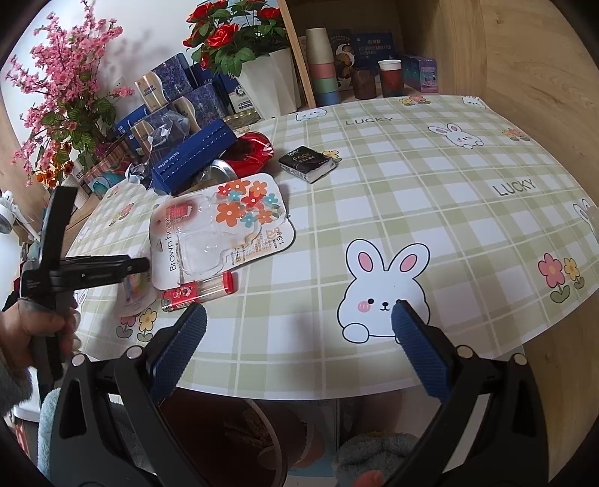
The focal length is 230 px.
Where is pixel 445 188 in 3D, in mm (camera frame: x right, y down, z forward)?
(166, -58, 221)

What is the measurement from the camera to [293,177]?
0.987 ft

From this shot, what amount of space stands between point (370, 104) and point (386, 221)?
14.58 inches

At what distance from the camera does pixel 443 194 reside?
0.709 ft

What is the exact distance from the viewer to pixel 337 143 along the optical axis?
337mm

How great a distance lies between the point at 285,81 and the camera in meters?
0.496

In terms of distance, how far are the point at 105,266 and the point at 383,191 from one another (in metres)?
0.307

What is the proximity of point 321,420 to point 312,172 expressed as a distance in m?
0.531

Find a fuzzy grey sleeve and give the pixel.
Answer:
[11, 386]

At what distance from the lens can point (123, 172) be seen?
67.6cm

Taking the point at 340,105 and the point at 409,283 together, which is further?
the point at 340,105

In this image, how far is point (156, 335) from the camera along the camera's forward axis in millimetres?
76

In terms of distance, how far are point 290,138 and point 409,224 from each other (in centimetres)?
28.3

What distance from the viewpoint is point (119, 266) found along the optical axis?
19.4 centimetres

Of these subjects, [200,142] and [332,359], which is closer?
[332,359]

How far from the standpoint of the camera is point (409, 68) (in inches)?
20.82

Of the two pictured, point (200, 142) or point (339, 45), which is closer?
point (200, 142)

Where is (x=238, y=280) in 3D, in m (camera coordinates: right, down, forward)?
(-0.058, 0.038, 0.210)
